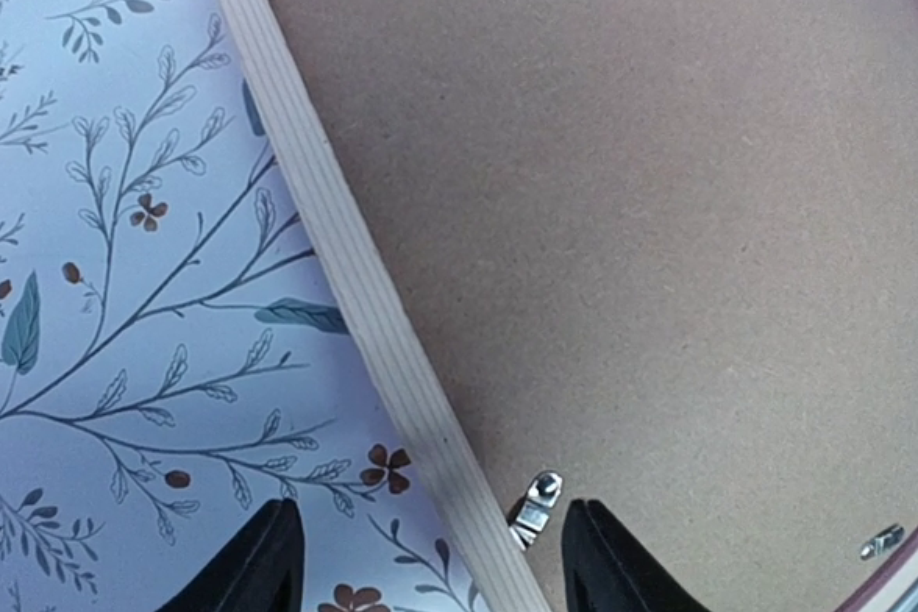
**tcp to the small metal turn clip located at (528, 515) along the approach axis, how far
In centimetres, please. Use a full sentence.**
In the gripper's forward direction, the gap from the tips to the small metal turn clip located at (528, 515) measures 2.8 centimetres.

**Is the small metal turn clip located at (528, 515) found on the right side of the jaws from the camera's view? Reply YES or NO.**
YES

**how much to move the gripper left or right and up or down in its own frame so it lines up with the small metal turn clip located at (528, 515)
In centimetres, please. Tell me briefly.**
Move 2.6 centimetres right and 3.4 centimetres down.

